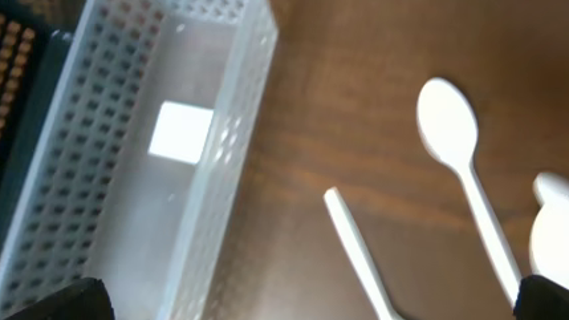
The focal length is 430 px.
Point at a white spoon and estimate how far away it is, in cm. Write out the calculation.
Pixel: (446, 114)
Endpoints: (431, 78), (500, 283)
Span in the image = sqrt((500 - 431)^2 + (283 - 78)^2) = 216 px
Physical span ≈ 15.7 cm
Depth = focal length * physical span / span in the image = 430 * 15.7 / 216 = 31.3 cm
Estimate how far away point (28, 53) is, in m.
0.386
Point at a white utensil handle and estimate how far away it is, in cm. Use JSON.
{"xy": [340, 214], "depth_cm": 33.0}
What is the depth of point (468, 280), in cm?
30.4
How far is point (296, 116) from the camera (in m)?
0.351
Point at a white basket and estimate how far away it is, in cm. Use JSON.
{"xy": [125, 203], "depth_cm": 36.5}
